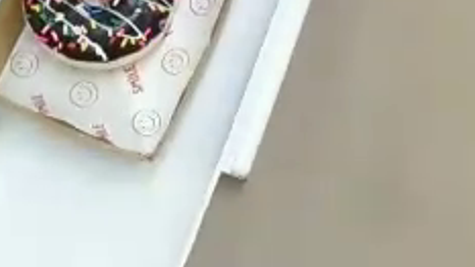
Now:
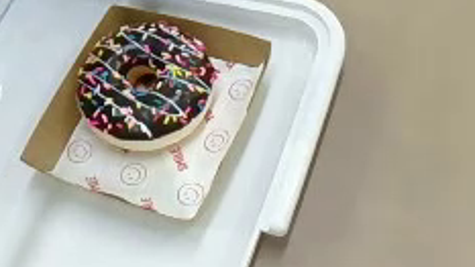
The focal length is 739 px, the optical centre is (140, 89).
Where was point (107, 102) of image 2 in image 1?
[57, 18]
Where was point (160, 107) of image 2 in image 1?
[116, 27]
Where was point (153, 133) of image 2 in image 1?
[109, 56]
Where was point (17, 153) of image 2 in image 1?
out of view
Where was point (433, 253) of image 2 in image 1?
[394, 201]
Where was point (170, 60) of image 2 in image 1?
out of view
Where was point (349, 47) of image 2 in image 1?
out of view
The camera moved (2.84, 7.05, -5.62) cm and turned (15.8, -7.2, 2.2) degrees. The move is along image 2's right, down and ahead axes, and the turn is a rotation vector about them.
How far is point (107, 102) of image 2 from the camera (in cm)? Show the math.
Match in image 1: (57, 18)
Lens distortion: small
Corrected for the turn = (57, 18) rotated by (-15.8, 7.2, -2.2) degrees = (152, 225)
Disparity in y = 225 - 102 = 123 px
Pixels from centre = 225 - 89 = 136 px
Depth = (focal length × move down - pixels from centre × move ahead) / disparity = (739 × 7.05 - 136 × (-5.62)) / 123 = (5209.95 - (-764.32)) / 123 = 5974.27 / 123 = 48.6 cm
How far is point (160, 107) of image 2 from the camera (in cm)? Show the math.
Match in image 1: (116, 27)
Lens distortion: small
Corrected for the turn = (116, 27) rotated by (-15.8, 7.2, -2.2) degrees = (212, 232)
Disparity in y = 232 - 107 = 125 px
Pixels from centre = 232 - 89 = 143 px
Depth = (focal length × move down - pixels from centre × move ahead) / disparity = (739 × 7.05 - 143 × (-5.62)) / 125 = (5209.95 - (-803.66)) / 125 = 6013.61 / 125 = 48.1 cm
